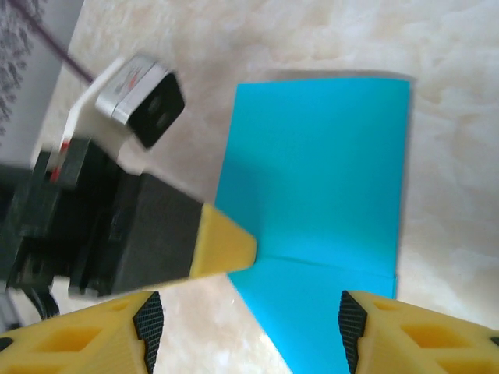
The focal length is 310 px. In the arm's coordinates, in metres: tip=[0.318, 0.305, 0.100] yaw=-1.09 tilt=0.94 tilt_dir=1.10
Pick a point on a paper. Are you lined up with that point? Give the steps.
Paper: at (310, 178)
Where the gripper would land if lowered vertically: (356, 292)
Error right in the picture ≈ -0.017 m
Error up in the picture ≈ 0.063 m
Picture right, in the arm's axes = (cos(yaw), sin(yaw)) = (cos(-1.09), sin(-1.09)) = (0.462, -0.887)
Picture up, in the arm's axes = (-sin(yaw), cos(yaw)) = (0.887, 0.462)
Move = error right * picture right + error up * picture up = -0.017 * (0.462, -0.887) + 0.063 * (0.887, 0.462) = (0.048, 0.044) m
New position = tip + move = (0.318, 0.305) + (0.048, 0.044) = (0.366, 0.349) m
Length of the move = sqrt(0.048^2 + 0.044^2) = 0.065 m
Lined up (within 0.02 m)? 0.065 >= 0.02, so no
